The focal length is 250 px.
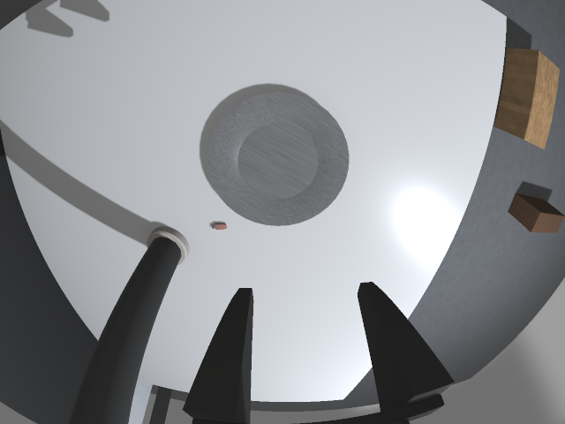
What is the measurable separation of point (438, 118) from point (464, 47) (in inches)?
5.81

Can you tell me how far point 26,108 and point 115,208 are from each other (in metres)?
0.34

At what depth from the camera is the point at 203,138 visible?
36.9cm

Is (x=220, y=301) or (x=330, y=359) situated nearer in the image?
(x=220, y=301)

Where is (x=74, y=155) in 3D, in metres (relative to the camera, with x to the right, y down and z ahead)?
(-0.420, -0.115, 0.368)

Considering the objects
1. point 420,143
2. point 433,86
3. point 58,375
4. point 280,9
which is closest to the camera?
point 280,9

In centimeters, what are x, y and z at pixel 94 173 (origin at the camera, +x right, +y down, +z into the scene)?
(-37.3, -7.6, 39.1)

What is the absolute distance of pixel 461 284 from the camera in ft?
5.50

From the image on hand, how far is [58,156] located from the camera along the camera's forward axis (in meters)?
0.37

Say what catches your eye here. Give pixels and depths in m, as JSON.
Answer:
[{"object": "plug", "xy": [219, 226], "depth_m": 0.446}, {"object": "plate", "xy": [278, 159], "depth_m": 0.385}]

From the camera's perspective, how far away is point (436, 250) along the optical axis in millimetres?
491

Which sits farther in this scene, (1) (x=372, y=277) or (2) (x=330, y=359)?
(2) (x=330, y=359)

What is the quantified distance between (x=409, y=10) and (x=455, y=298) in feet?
7.55

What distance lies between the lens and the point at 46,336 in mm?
470

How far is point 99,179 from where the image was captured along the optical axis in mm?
398

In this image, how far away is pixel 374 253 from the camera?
19.29 inches

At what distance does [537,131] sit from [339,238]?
4.485 ft

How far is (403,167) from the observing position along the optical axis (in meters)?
0.39
